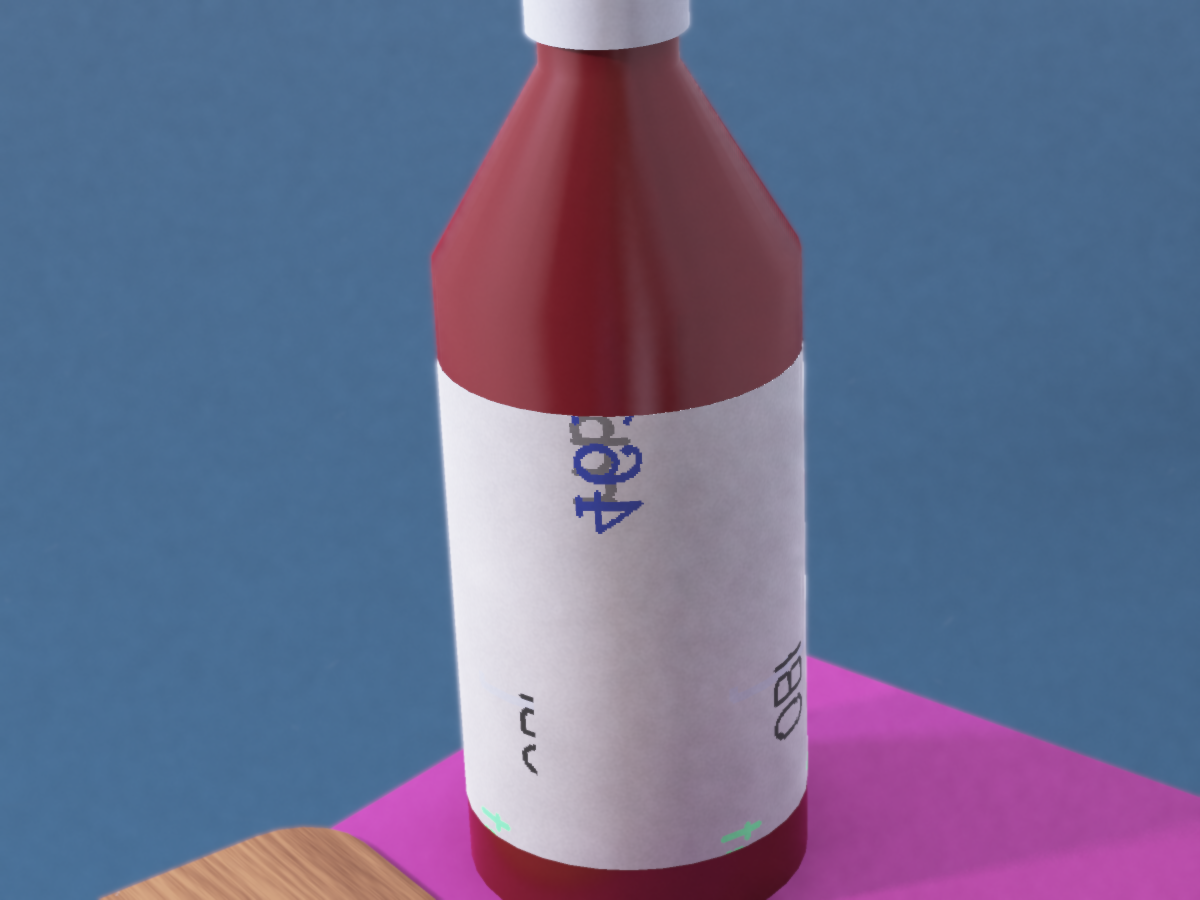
* **distance the bottle at (625, 481) to pixel (821, 393):** 2.05 m
* **the bottle at (625, 481) camera range:** 0.50 m
* **pixel (706, 83) / pixel (397, 479) distance:** 1.18 m
